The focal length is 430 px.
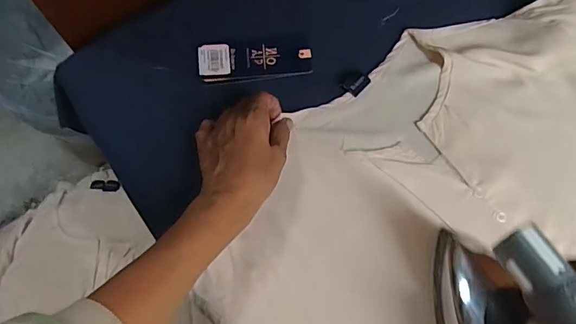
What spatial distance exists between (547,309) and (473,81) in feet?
0.848

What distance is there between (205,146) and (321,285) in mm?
165

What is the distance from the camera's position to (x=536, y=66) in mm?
454

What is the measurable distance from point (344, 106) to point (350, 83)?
0.027m

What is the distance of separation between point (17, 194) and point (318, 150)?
1235mm

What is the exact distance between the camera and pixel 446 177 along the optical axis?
1.392 ft

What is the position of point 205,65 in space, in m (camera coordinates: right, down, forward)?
(-0.086, -0.102, 0.457)

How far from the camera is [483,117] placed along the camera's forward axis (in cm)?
44.8

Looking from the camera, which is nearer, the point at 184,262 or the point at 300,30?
the point at 184,262

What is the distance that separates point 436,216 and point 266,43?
248mm

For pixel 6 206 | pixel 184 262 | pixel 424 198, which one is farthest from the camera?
pixel 6 206

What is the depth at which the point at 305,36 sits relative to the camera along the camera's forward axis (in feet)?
1.529

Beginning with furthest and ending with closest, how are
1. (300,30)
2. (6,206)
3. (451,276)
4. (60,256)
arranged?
(6,206)
(60,256)
(300,30)
(451,276)

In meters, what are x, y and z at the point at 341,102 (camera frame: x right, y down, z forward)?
(0.055, -0.062, 0.448)

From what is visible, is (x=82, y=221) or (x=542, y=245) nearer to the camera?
(x=542, y=245)

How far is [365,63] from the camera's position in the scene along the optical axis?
0.458 m

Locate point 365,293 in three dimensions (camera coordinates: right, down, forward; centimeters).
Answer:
(7.0, 11.9, 39.4)

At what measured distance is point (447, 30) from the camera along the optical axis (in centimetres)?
47.6

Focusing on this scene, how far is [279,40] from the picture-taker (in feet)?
1.537

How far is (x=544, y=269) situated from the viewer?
275 millimetres

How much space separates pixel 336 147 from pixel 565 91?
0.248m

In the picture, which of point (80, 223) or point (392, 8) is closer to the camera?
point (392, 8)

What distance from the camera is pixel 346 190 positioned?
422mm
